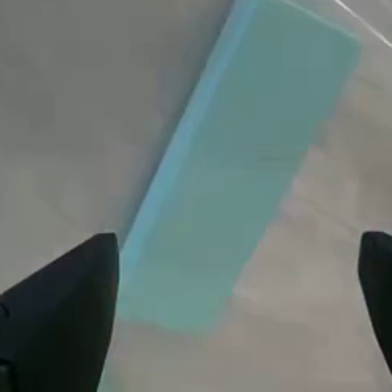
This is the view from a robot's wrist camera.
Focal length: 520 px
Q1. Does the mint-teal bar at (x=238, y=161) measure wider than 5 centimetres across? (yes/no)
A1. No

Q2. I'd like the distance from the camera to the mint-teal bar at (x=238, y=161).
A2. 14.5 centimetres

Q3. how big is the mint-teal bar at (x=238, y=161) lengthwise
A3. 10.5 centimetres

